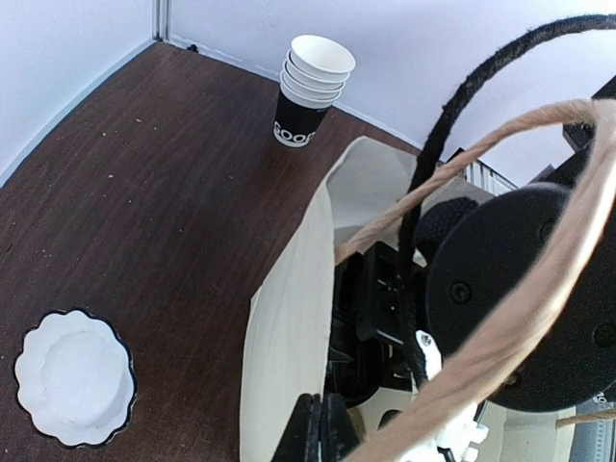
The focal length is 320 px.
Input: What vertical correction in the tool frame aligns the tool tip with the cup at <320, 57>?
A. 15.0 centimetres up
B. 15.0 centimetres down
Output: A
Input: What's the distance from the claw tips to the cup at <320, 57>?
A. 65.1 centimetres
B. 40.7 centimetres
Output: B
